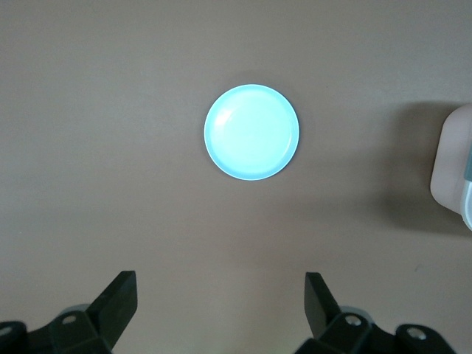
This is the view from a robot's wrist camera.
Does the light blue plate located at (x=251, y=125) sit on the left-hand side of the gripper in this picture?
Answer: nope
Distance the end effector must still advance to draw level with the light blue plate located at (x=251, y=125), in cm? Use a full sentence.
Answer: The approach depth from the fingertips to the light blue plate located at (x=251, y=125) is about 41.7 centimetres.
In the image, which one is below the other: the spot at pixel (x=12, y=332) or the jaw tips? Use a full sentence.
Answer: The spot at pixel (x=12, y=332) appears below the jaw tips in the image.
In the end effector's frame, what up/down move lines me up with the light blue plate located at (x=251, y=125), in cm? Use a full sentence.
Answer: The TCP, moving up or down in the tool frame to center on the light blue plate located at (x=251, y=125), needs to go 13.6 centimetres up.
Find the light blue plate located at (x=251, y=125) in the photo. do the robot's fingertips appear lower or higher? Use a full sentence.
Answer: The robot's fingertips are lower in the photo.
